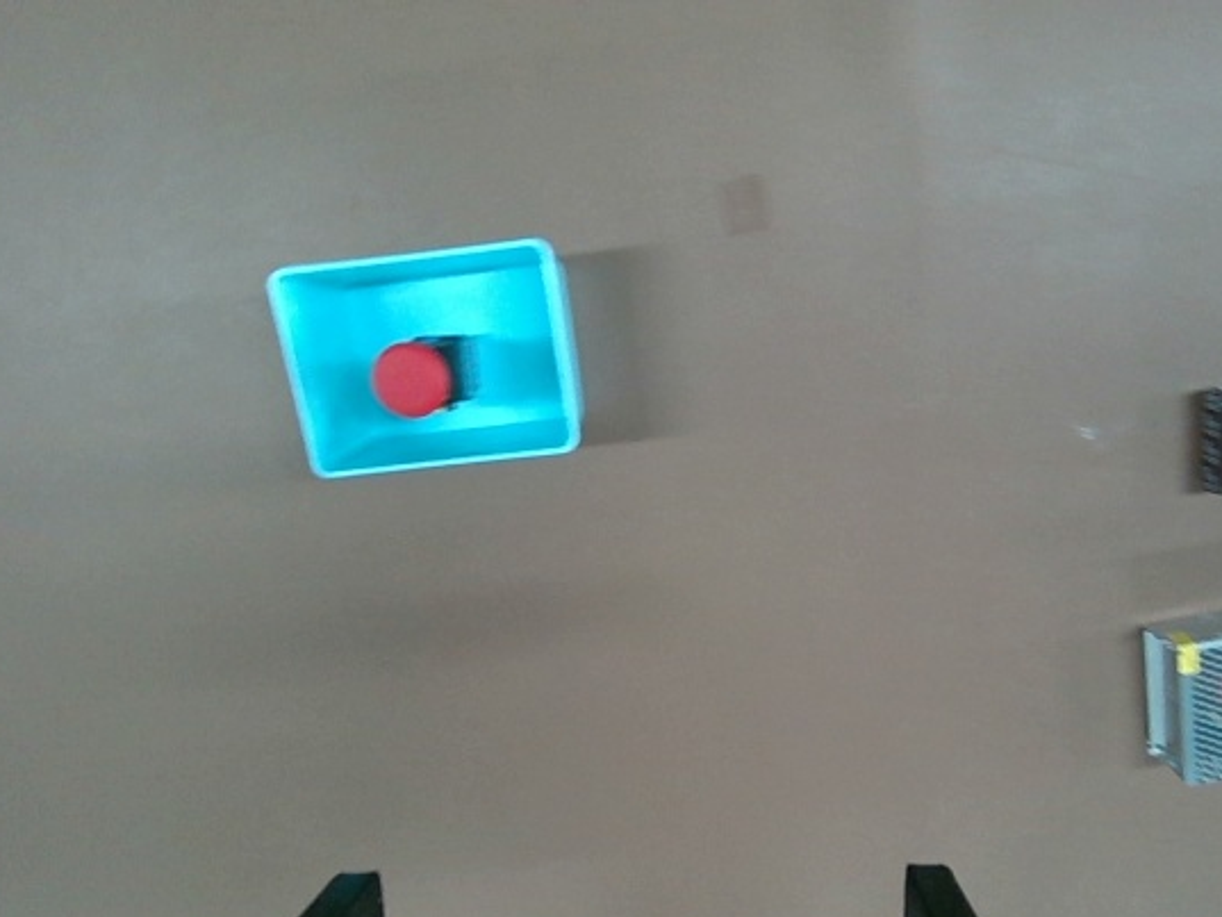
Query: What sign is the red button at [415, 378]'s horizontal offset from centre if leftward counts as positive, negative or positive?
A. positive B. negative
Result: A
Query: Which edge of the photo, right or left, is the cyan box at [331, 435] nearer to?
A. right B. left
Result: B
